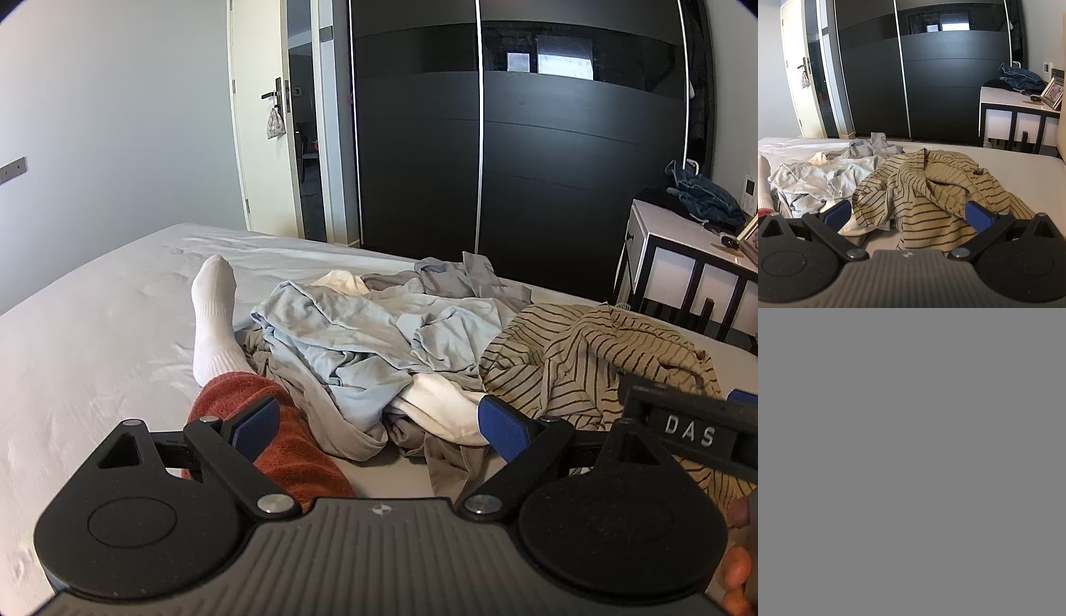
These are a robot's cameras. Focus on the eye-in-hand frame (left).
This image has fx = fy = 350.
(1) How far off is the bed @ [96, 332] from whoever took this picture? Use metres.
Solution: 0.565 m
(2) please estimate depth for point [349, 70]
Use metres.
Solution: 1.669 m
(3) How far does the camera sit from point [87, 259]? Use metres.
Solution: 1.460 m
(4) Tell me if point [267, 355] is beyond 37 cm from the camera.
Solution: yes
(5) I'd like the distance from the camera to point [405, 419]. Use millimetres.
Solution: 379 mm
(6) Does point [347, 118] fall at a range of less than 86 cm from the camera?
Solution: no
